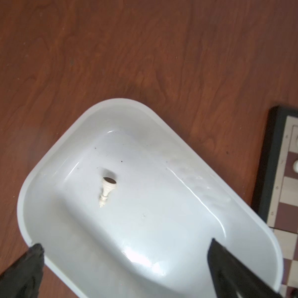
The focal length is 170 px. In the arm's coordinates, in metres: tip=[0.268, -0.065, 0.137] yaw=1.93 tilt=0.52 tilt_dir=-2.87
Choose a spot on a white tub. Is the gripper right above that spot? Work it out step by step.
White tub: pixel (150, 113)
Going straight down, the gripper lands at: (120, 202)
Gap right in the picture ≈ 0.026 m
Gap up in the picture ≈ 0.090 m
Picture right, in the arm's axes = (cos(yaw), sin(yaw)) = (cos(1.93), sin(1.93)) = (-0.352, 0.936)
Picture up, in the arm's axes = (-sin(yaw), cos(yaw)) = (-0.936, -0.352)
Move = gap right * picture right + gap up * picture up = 0.026 * (-0.352, 0.936) + 0.090 * (-0.936, -0.352) = (-0.093, -0.007) m
Goal = tip + move = (0.268, -0.065) + (-0.093, -0.007) = (0.175, -0.072) m
Length of the move = sqrt((-0.093)^2 + (-0.007)^2) = 0.093 m
Lined up (within 0.02 m)? 0.093 >= 0.02, so no
